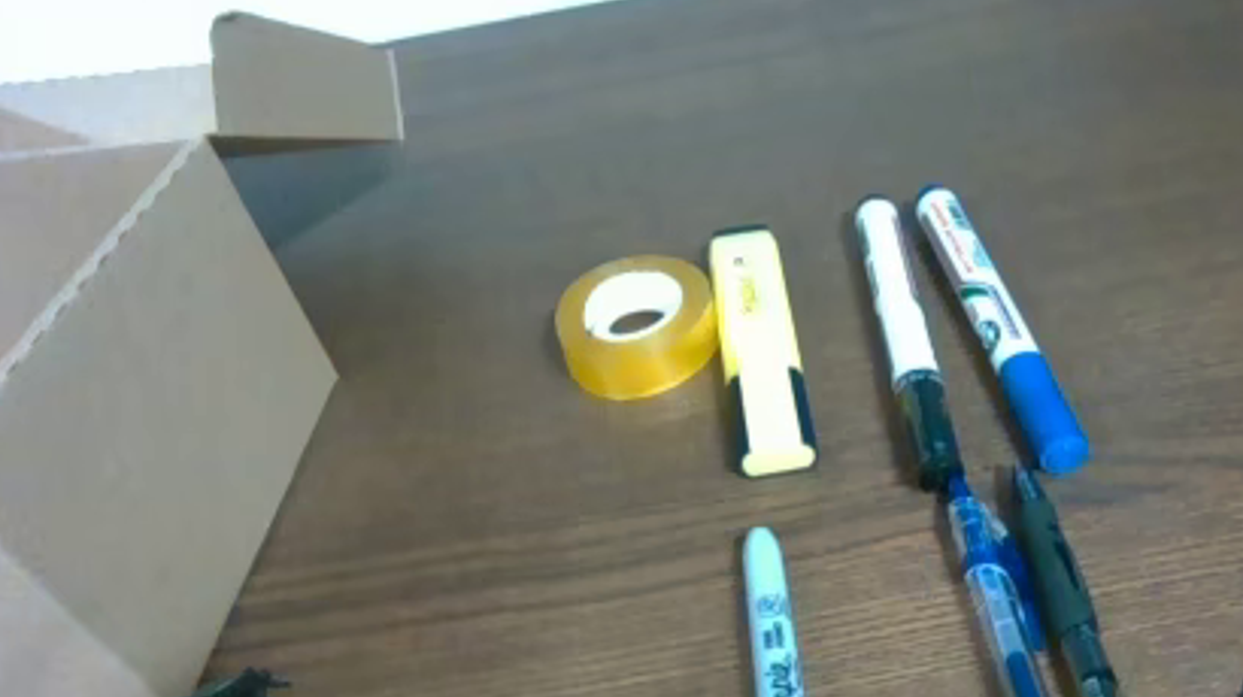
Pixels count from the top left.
Input: open gripper how much for the tape roll?
Output: Approx. 5.3 cm
Input: In this picture, how far from the camera is the tape roll?
Output: Approx. 34.8 cm
